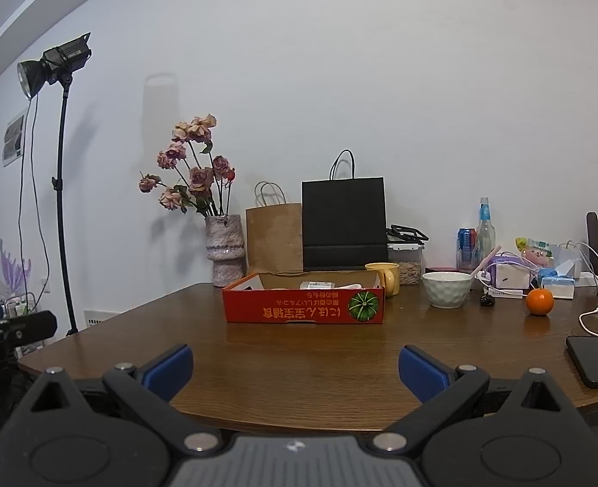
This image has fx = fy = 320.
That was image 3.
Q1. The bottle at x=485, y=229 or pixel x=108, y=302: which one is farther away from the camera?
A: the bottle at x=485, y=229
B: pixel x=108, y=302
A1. B

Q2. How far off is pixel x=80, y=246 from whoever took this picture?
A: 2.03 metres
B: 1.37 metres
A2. B

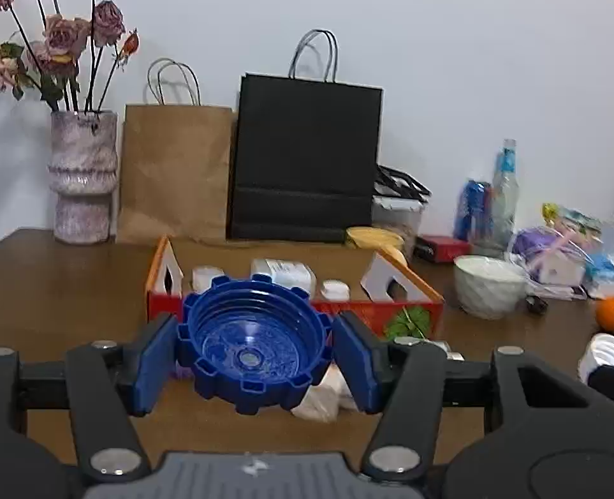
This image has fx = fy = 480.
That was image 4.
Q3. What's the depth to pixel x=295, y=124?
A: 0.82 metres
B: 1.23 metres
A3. A

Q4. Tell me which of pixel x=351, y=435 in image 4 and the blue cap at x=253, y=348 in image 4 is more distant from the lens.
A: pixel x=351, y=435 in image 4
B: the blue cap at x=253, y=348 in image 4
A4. A

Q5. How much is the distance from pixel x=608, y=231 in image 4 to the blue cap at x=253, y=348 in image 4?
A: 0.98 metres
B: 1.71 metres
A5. A

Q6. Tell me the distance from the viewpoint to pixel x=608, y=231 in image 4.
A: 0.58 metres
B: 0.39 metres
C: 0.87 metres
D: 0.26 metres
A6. C

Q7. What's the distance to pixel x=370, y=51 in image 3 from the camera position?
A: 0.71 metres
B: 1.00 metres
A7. B

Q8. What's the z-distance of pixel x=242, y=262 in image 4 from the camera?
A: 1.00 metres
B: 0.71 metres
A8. B

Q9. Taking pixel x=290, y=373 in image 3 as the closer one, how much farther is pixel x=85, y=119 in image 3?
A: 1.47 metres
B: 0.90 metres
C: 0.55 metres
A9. B

